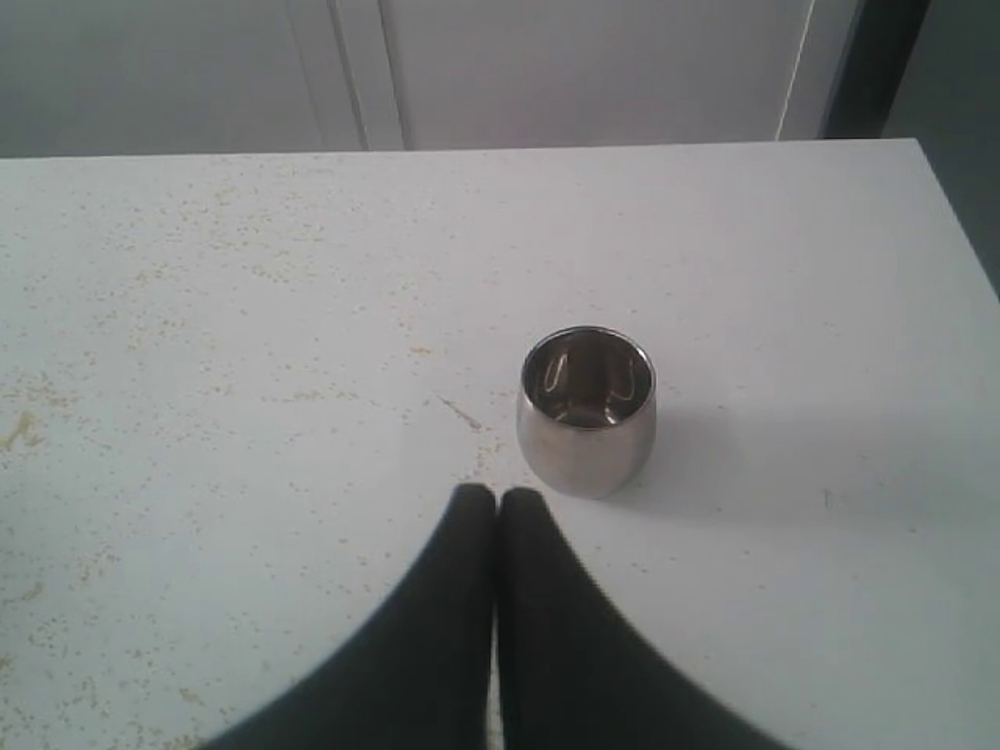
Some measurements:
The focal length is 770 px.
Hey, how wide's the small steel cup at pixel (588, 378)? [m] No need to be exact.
I'd estimate 0.07m.
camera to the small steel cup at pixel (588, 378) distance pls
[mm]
Depth: 454mm.
